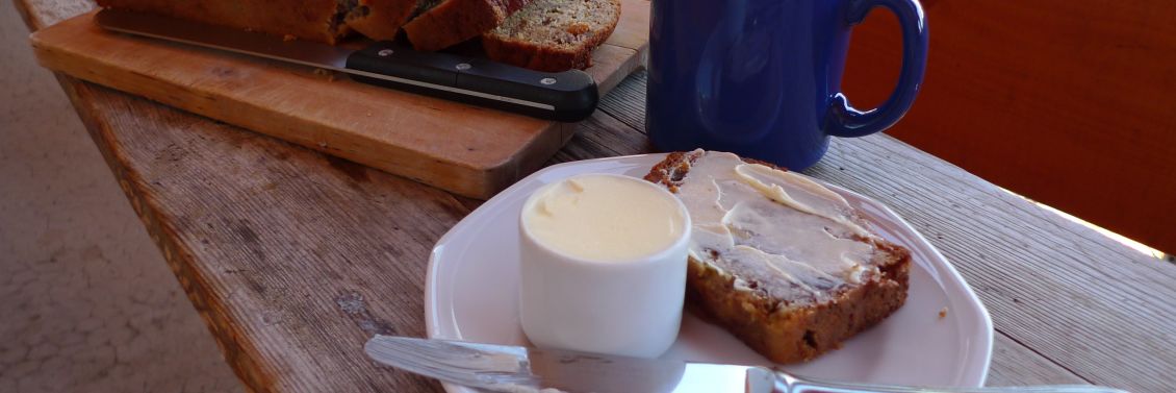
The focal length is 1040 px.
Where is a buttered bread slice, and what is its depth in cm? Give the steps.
Location: (780, 256)
Endpoints: (653, 167), (876, 322)
Size in the image = sqrt((876 - 653)^2 + (322 - 167)^2) = 272 px
Actual size: about 10.0 cm
Depth = focal length * actual size / size in the image = 1040 * 10.0 / 272 = 38.2 cm
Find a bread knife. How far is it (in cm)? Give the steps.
Location: (387, 65)
Endpoints: (94, 19), (595, 100)
Size in the image = sqrt((595 - 94)^2 + (100 - 19)^2) = 508 px
Actual size: about 26.2 cm
Depth = focal length * actual size / size in the image = 1040 * 26.2 / 508 = 53.6 cm
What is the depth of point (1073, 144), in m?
0.743
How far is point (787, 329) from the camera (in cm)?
35.5
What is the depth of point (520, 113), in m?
0.521
